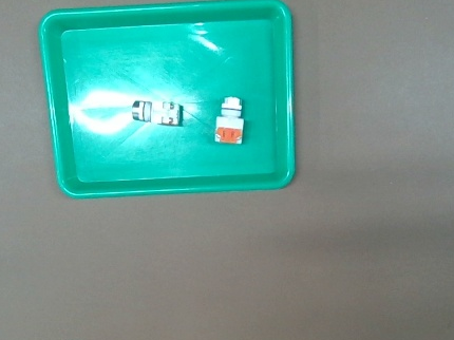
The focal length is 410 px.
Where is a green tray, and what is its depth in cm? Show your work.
Location: (191, 55)
Edges: (49, 105), (291, 92)
Apparent size = sqrt((291 - 49)**2 + (105 - 92)**2) = 242 px
Physical size ~ 33.5 cm
Depth = focal length * physical size / apparent size = 410 * 33.5 / 242 = 56.8 cm
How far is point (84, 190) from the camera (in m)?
0.589
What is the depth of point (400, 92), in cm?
57.8
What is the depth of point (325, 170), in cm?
60.0
